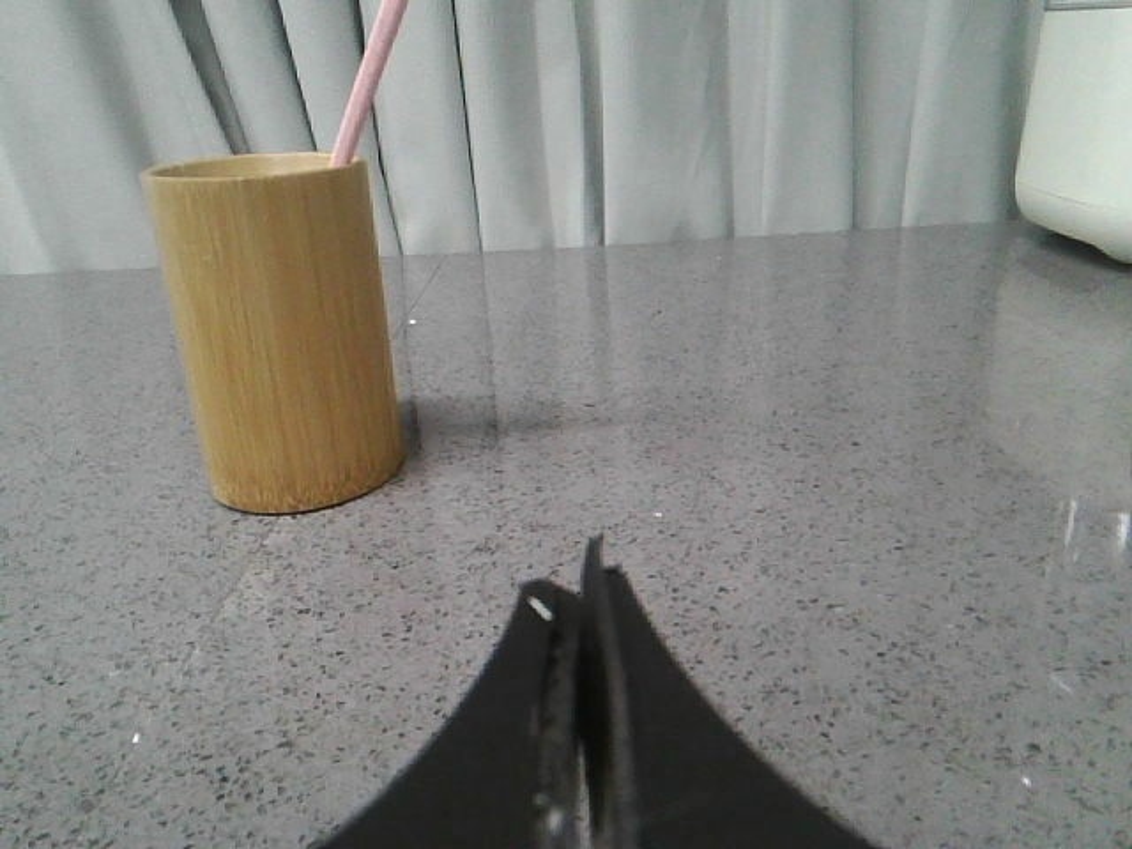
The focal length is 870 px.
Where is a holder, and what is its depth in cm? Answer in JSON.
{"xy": [282, 328], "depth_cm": 31.7}
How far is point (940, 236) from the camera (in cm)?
71.3
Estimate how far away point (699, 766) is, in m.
0.071
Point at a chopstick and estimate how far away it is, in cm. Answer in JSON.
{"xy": [370, 80], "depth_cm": 31.2}
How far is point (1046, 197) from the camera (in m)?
0.628
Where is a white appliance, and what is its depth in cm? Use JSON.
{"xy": [1079, 117], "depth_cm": 59.0}
